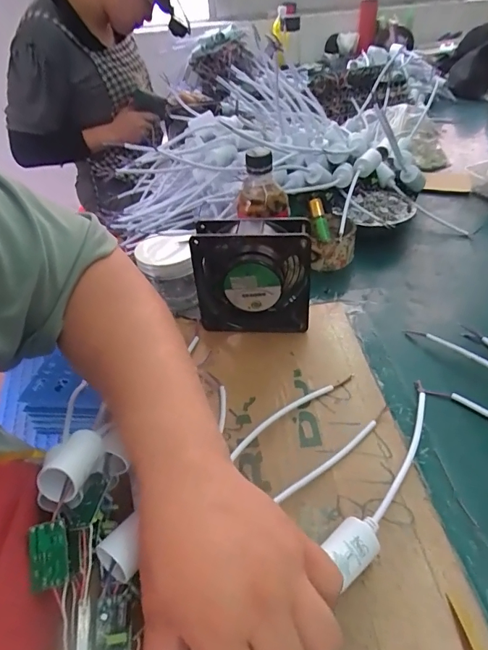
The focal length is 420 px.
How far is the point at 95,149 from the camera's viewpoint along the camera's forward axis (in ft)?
3.593

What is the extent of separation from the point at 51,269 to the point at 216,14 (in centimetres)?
174.6

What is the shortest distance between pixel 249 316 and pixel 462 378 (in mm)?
228

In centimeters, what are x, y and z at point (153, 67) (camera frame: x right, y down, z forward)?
(-29.6, -83.8, 137.3)

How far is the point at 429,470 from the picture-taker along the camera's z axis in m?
0.334

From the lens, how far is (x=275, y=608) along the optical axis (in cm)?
20.6

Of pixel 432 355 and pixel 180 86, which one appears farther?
pixel 180 86

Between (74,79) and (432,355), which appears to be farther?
(74,79)

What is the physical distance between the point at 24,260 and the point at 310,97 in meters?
0.547

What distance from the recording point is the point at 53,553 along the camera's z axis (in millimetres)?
256

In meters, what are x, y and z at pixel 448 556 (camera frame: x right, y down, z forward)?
(0.141, 0.160, 0.292)

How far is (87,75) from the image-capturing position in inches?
39.05

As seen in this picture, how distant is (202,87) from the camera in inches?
53.02

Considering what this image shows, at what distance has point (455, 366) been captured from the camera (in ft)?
1.406

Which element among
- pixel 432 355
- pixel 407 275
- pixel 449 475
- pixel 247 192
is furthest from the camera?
pixel 407 275

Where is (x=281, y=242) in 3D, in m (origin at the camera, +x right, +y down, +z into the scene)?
(0.037, -0.082, 0.419)

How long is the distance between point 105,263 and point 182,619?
24.5 centimetres

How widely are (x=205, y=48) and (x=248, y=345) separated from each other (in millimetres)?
1166

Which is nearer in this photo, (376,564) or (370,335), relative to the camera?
(376,564)

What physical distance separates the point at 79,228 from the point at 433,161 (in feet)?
2.344

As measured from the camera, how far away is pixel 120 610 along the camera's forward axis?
254 mm

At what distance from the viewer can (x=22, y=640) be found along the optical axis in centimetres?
22.6

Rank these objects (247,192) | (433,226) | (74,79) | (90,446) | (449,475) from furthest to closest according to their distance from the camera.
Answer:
(74,79)
(433,226)
(247,192)
(449,475)
(90,446)
